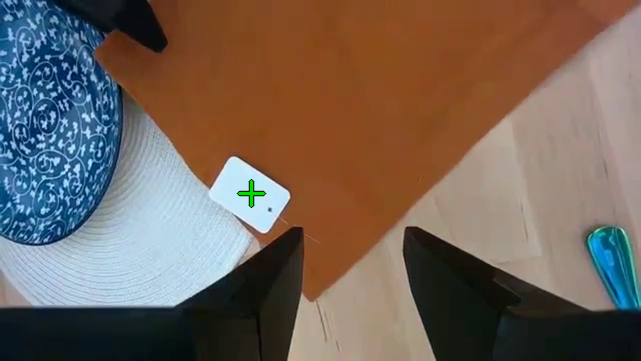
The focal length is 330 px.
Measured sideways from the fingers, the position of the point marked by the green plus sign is 2.4 in left.
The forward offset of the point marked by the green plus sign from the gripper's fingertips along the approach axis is 4.5 in.
